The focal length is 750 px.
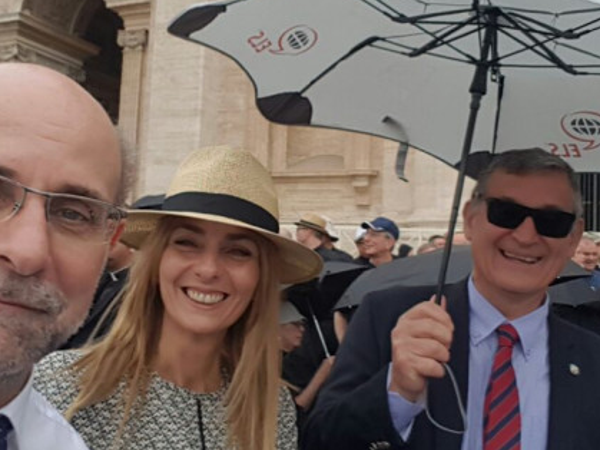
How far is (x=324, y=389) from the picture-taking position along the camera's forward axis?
2321 mm

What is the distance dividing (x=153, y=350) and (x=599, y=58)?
74.6 inches

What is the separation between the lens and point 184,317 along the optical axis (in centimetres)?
205

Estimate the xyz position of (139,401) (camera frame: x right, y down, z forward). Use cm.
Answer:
(-41, 45, 195)

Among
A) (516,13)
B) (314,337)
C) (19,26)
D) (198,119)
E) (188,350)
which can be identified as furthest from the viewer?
(19,26)

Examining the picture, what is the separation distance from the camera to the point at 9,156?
1.24 m

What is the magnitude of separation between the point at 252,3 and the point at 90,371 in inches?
57.6

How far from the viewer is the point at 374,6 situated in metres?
2.71

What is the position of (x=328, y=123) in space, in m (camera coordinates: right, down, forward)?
(0.13, -0.46, 3.37)

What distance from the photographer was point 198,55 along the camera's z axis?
16.6m

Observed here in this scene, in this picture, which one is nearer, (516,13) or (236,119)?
(516,13)

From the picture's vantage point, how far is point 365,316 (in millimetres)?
2351

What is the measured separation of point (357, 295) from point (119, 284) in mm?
1194

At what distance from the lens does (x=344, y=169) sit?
53.0 feet

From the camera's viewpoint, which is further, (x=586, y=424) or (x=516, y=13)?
(x=516, y=13)

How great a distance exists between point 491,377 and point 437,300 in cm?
28

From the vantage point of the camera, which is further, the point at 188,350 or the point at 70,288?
the point at 188,350

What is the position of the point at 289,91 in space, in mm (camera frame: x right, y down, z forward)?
(-44, -581, 3229)

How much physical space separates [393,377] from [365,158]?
14.2 m

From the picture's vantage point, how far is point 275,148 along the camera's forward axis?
55.7 ft

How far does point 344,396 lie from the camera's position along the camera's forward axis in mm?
2167

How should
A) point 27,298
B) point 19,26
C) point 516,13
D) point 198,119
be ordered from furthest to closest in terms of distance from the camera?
point 19,26 > point 198,119 > point 516,13 > point 27,298

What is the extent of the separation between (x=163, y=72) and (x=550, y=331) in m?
15.7
